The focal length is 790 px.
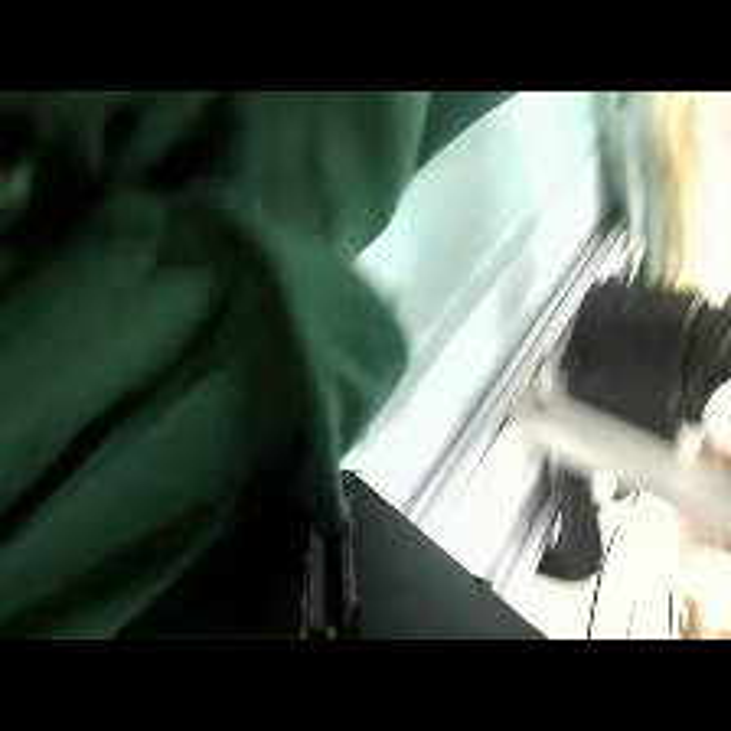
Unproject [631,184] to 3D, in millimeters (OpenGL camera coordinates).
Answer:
(214, 143, -578)

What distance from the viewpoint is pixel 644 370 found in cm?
51.8

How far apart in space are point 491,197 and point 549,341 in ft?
0.44

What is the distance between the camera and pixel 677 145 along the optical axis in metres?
0.56

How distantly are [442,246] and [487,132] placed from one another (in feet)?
0.24

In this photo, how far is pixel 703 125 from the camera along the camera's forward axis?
0.55m

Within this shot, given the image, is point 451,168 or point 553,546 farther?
point 553,546

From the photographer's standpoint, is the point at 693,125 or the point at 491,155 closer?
the point at 491,155

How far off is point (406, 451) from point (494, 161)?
16.9 centimetres

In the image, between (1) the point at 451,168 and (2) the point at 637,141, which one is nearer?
(1) the point at 451,168

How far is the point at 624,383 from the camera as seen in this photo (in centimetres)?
52.4

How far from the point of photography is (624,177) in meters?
0.58

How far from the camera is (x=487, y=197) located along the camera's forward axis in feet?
1.41

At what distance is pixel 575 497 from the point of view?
58.7 cm

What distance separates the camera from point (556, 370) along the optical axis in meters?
0.54

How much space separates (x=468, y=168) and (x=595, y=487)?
0.961 ft

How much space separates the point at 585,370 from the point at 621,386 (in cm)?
2.8

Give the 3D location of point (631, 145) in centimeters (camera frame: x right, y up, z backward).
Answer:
(20.8, 16.7, -56.2)

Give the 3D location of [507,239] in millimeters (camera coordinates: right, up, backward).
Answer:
(98, 81, -460)

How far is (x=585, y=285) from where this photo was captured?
562 millimetres
